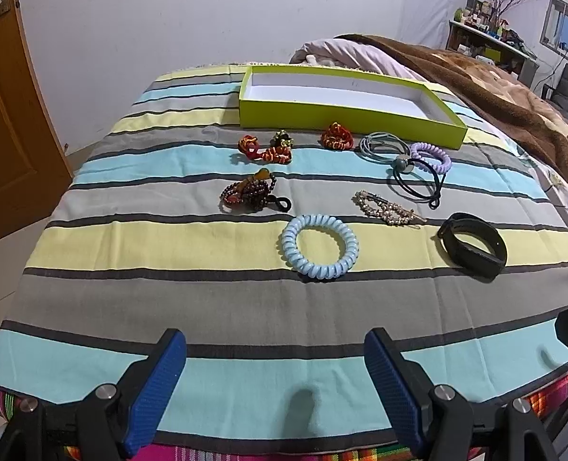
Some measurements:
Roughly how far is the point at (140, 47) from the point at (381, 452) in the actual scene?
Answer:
140.2 cm.
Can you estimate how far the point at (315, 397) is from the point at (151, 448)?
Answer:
8.9 cm.
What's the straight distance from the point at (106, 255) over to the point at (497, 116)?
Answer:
87.0 cm.
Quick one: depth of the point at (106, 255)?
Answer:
18.3 cm.
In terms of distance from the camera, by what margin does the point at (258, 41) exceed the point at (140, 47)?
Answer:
25.8 cm.
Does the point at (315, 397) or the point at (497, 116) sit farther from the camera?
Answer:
The point at (497, 116).
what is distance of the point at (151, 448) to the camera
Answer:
10.4 cm.
